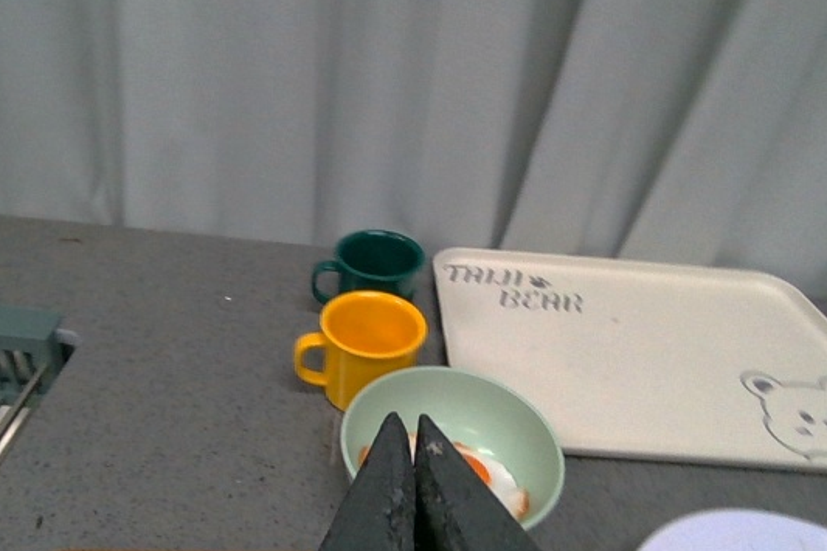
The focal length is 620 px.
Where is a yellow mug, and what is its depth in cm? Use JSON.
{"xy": [371, 336], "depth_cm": 48.1}
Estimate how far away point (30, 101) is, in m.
0.600
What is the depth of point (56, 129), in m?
0.619
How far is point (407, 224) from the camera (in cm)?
64.9
